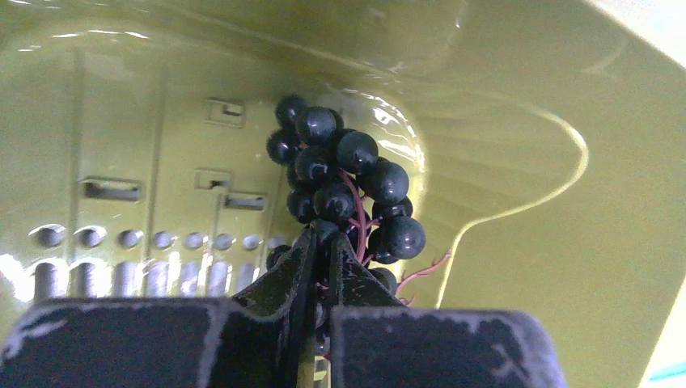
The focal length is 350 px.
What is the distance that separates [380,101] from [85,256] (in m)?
0.183

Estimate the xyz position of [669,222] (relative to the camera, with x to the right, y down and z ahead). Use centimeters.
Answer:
(12.9, 1.0, 13.6)

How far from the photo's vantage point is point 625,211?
148 mm

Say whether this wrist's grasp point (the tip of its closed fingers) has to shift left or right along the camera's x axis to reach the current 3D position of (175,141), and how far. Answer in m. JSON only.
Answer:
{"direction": "left", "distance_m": 0.077}

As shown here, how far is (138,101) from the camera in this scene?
16.1cm

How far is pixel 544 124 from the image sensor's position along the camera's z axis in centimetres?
16.3

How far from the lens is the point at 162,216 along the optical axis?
0.596ft

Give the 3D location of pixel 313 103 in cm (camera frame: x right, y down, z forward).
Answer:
(-1.6, -5.3, 20.2)

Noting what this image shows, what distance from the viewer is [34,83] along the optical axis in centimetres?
14.3

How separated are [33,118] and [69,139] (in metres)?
0.014

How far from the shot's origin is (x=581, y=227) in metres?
0.164

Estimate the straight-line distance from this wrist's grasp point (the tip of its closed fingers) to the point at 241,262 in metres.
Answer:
0.084

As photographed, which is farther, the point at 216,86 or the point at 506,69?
the point at 216,86

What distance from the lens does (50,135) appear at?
15.0 centimetres

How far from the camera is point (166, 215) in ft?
0.599

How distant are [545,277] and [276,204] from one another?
0.152 meters

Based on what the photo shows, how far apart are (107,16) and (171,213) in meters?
0.093

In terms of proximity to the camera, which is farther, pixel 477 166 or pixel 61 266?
pixel 477 166

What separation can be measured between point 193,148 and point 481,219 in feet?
0.554

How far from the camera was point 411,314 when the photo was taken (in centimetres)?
3.4

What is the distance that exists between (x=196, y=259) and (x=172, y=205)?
0.115 ft

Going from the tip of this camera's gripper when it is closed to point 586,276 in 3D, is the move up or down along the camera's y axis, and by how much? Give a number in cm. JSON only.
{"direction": "down", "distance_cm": 2.0}

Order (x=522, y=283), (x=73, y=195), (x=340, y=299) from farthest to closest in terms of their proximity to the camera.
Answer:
(x=522, y=283)
(x=73, y=195)
(x=340, y=299)

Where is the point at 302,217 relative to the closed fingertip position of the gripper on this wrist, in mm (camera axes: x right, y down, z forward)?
(-11, -8, 4)

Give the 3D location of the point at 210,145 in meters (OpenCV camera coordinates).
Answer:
(-0.069, -0.026, 0.182)

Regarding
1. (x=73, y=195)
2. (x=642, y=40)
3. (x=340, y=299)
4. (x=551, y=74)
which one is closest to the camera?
(x=340, y=299)
